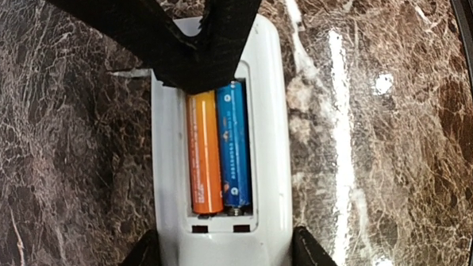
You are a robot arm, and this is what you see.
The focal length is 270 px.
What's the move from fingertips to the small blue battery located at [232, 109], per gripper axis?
right 0.1 cm, up 4.7 cm, forward 1.8 cm

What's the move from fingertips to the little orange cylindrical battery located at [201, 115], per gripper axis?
left 0.9 cm, up 4.5 cm, forward 1.8 cm

